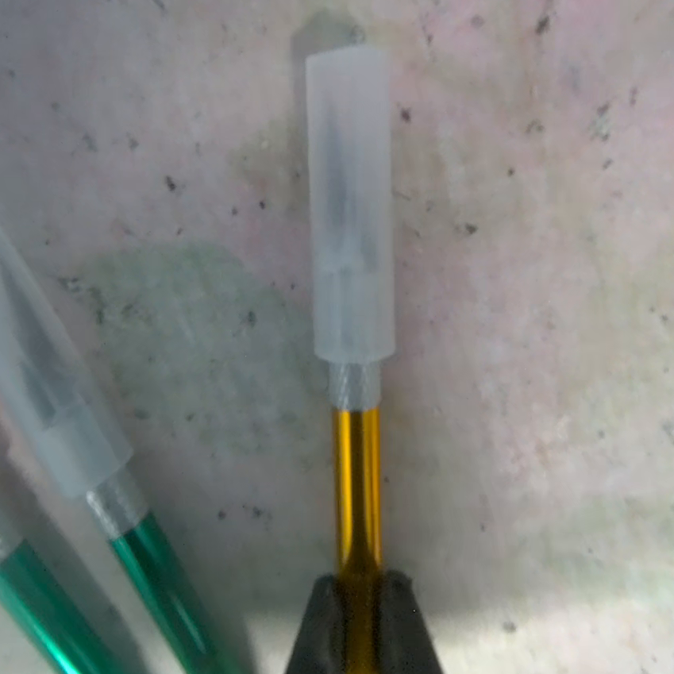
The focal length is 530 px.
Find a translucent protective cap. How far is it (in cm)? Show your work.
Location: (348, 73)
Edges: (310, 205), (390, 203)
Apparent size = √((390 − 310)² + (205 − 203)²) = 80 px
True size ≈ 1.2 cm
Distance = focal length × true size ÷ apparent size = 530 × 1.2 ÷ 80 = 8.0 cm
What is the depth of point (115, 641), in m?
0.096
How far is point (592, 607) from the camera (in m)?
0.095
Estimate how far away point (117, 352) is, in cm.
8.5
